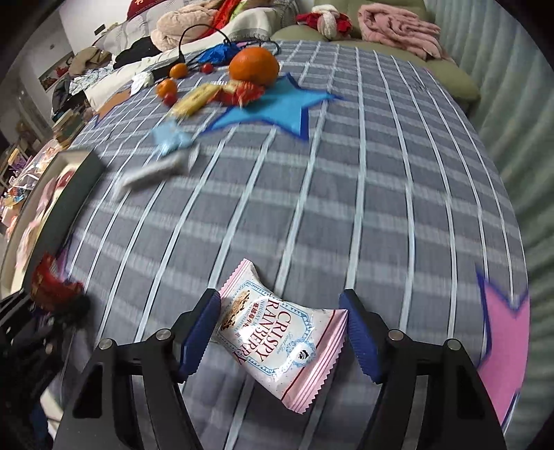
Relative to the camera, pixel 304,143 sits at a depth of 175 millimetres.
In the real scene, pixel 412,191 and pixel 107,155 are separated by 365 millimetres, point to point.
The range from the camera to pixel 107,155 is 211 millimetres.
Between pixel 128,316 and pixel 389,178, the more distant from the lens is pixel 389,178.
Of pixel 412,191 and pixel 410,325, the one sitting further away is pixel 412,191.
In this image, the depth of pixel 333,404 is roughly 92 millimetres.
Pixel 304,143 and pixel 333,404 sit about 197 millimetres from each other.
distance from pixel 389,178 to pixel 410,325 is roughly 113 millimetres
